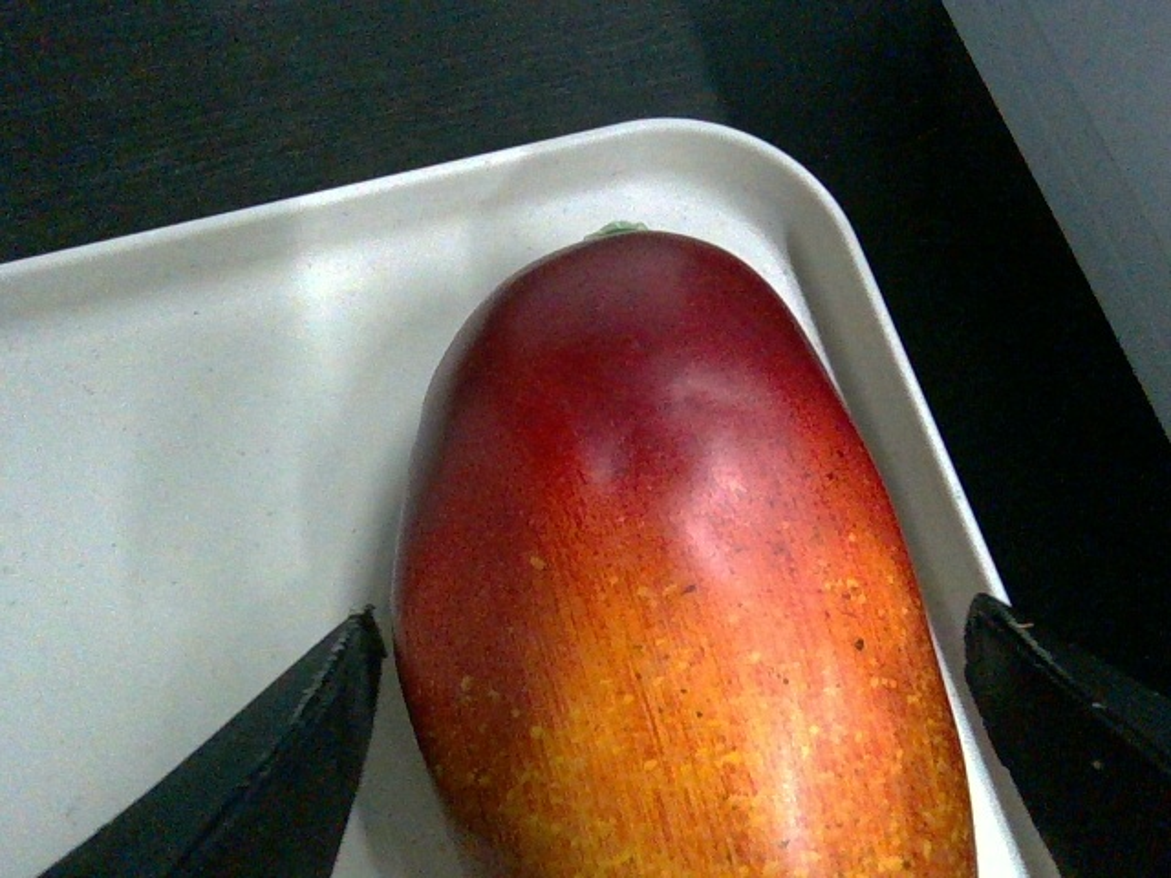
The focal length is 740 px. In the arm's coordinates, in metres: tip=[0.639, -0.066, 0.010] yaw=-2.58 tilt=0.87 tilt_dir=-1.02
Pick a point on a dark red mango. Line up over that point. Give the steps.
Dark red mango: at (677, 606)
Where the gripper would land: (667, 618)
Offset right in the image: about -0.002 m
Offset up in the image: about -0.003 m
Image right, in the arm's axes = (cos(yaw), sin(yaw)) = (cos(-2.58), sin(-2.58)) = (-0.846, -0.533)
Image up, in the arm's axes = (-sin(yaw), cos(yaw)) = (0.533, -0.846)
Move = offset right * image right + offset up * image up = -0.002 * (-0.846, -0.533) + (-0.003) * (0.533, -0.846) = (0.000, 0.004) m
Goal = tip + move = (0.639, -0.066) + (0.000, 0.004) = (0.639, -0.062) m
Length of the move = sqrt(0.000^2 + 0.004^2) = 0.004 m
Lined up before the move (within 0.02 m)? 0.004 < 0.02, so yes
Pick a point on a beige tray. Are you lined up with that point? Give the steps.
Beige tray: at (185, 460)
Where the gripper would land: (667, 618)
Offset right in the image: about -0.080 m
Offset up in the image: about 0.030 m
Image right, in the arm's axes = (cos(yaw), sin(yaw)) = (cos(-2.58), sin(-2.58)) = (-0.846, -0.533)
Image up, in the arm's axes = (-sin(yaw), cos(yaw)) = (0.533, -0.846)
Move = offset right * image right + offset up * image up = -0.080 * (-0.846, -0.533) + 0.030 * (0.533, -0.846) = (0.084, 0.017) m
Goal = tip + move = (0.639, -0.066) + (0.084, 0.017) = (0.723, -0.049) m
Length of the move = sqrt(0.084^2 + 0.017^2) = 0.086 m
Lined up (within 0.02 m)? 0.086 >= 0.02, so no
